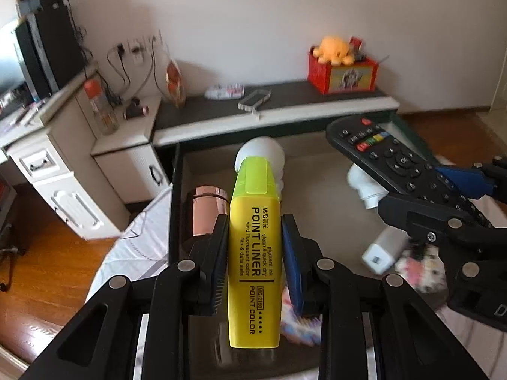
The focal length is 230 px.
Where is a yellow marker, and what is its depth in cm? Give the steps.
Position in the image: (255, 212)
Endpoints: (228, 252), (281, 252)
Apparent size = 281 − 228 = 53 px
Physical size ≈ 2.3 cm
Depth = focal length × physical size / apparent size = 230 × 2.3 / 53 = 10.0 cm
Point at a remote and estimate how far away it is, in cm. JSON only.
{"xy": [375, 151], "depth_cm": 12.4}
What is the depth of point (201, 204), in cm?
19.6
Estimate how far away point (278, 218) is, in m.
0.108
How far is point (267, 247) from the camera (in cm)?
9.7
